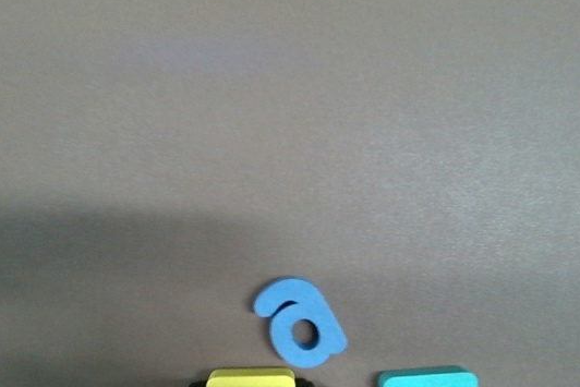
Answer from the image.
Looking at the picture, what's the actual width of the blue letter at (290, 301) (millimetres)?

24 mm

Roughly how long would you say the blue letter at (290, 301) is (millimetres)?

35 mm

